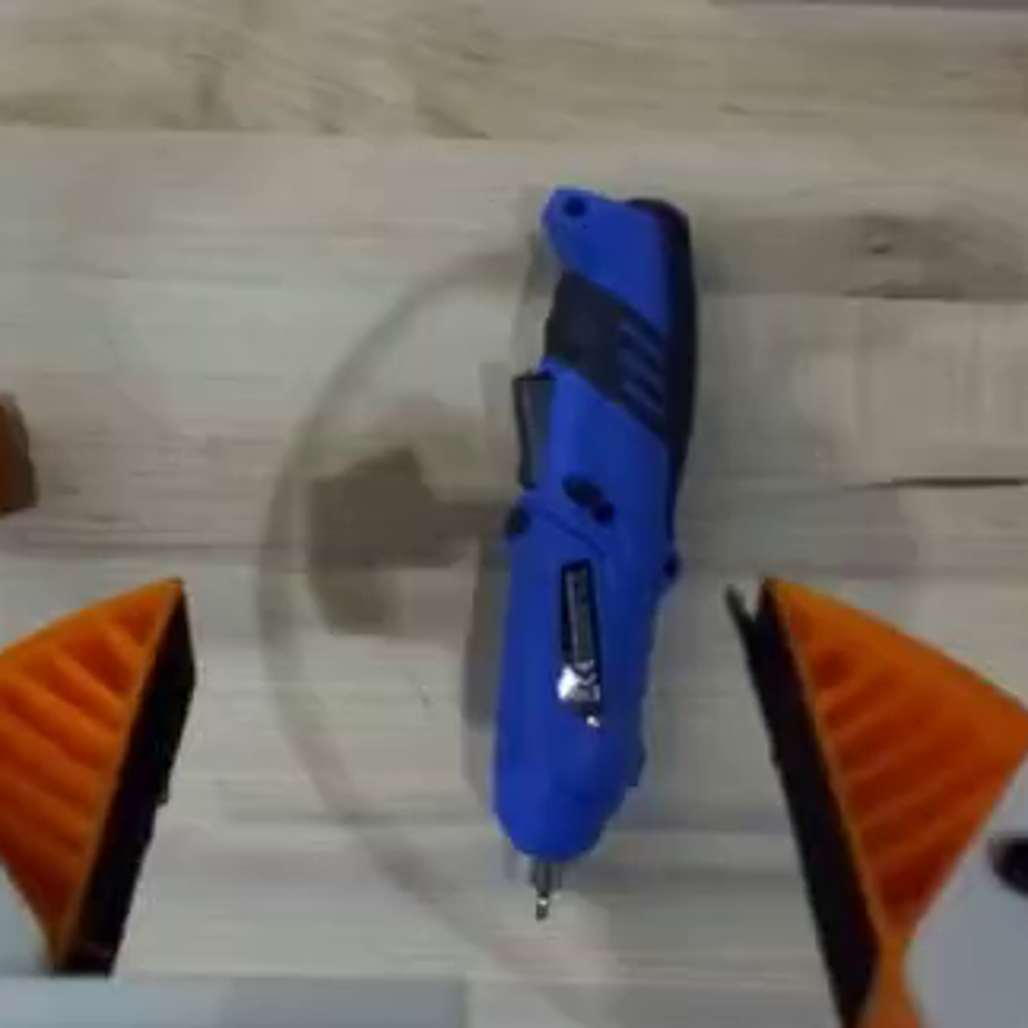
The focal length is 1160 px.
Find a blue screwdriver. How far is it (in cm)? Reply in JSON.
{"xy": [585, 544], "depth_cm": 34.2}
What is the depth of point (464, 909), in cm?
40.2
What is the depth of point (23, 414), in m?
0.378
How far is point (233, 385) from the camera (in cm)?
37.6
